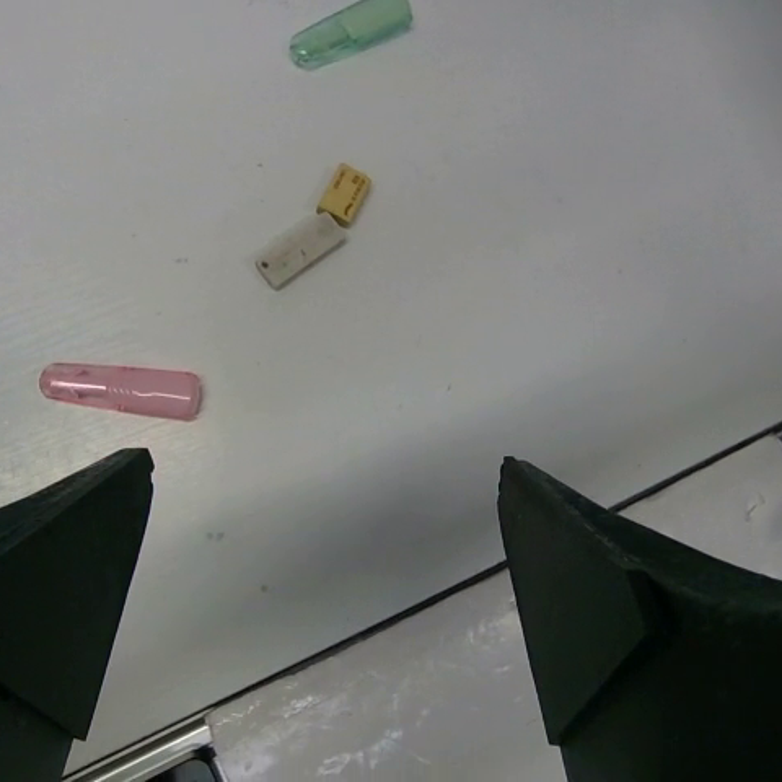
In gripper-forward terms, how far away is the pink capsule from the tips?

Around 142 mm

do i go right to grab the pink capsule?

No

